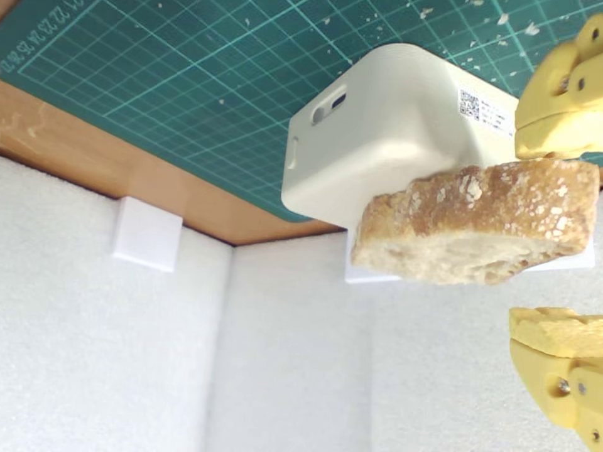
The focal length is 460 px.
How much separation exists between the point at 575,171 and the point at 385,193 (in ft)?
0.301

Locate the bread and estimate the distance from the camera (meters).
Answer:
(475, 220), 0.211 meters

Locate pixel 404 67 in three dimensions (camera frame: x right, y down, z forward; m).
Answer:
(0.050, -0.077, 0.236)

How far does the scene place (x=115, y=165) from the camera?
1.380 ft

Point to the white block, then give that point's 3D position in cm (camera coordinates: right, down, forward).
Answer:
(391, 132), at (4.2, -4.4, 22.5)

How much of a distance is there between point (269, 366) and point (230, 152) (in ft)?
0.861

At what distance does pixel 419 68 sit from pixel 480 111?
1.66 inches

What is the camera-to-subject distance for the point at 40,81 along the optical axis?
30.0cm

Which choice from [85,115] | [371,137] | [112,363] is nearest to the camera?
[371,137]

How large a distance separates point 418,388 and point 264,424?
7.20 inches

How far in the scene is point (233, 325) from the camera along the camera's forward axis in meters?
0.570

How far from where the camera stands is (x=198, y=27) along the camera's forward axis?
9.53 inches

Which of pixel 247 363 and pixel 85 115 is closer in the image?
pixel 85 115

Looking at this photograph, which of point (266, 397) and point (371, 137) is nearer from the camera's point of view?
point (371, 137)

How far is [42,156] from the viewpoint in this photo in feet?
1.359

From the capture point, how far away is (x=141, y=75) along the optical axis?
284 millimetres

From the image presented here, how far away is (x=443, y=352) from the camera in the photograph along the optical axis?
40.1 centimetres

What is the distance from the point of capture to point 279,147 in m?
0.353

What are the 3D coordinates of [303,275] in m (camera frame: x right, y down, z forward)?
(0.003, 0.057, 0.526)
